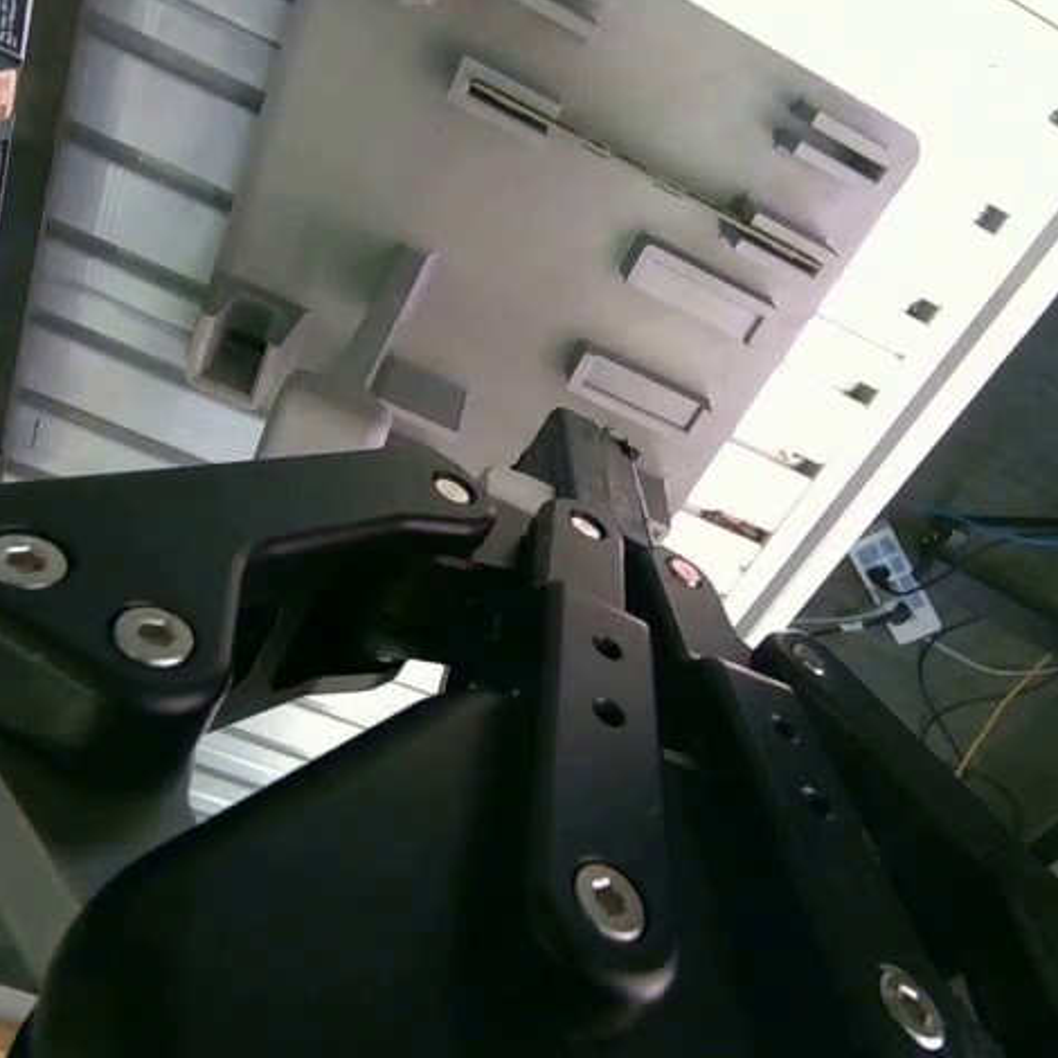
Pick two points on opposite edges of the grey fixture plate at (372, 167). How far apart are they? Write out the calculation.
Physical size ≈ 21.5 cm
Opposite edges: (282, 60), (783, 354)
Size in the image = √((783 − 282)² + (354 − 60)²) = 581 px
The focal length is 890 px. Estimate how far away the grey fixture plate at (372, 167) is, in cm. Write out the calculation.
Distance from the camera = focal length × physical size / size in the image = 890 × 21.5 / 581 = 32.9 cm
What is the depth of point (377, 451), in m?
0.113
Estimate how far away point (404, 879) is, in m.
0.067
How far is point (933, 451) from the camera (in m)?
1.299
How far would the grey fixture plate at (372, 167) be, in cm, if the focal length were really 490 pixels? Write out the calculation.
Distance from the camera = focal length × physical size / size in the image = 490 × 21.5 / 581 = 18.1 cm
